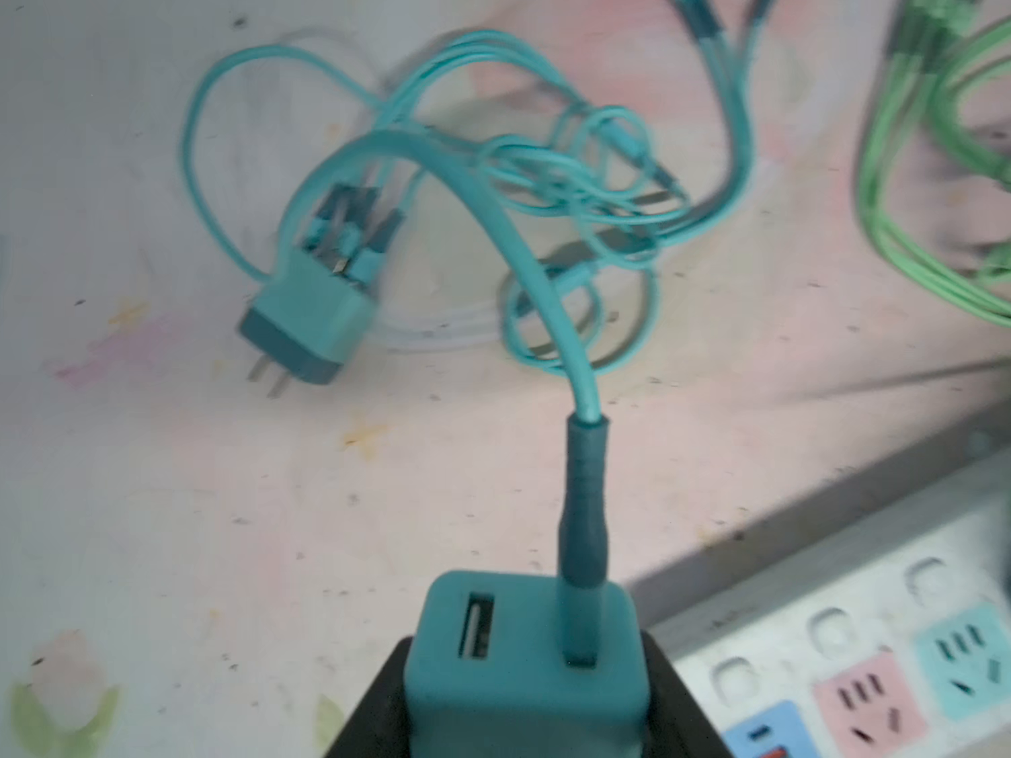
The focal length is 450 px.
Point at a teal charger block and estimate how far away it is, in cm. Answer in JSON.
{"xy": [499, 700], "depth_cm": 7.1}
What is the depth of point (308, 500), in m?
0.22
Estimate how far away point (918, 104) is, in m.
0.21
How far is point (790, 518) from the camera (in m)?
0.21
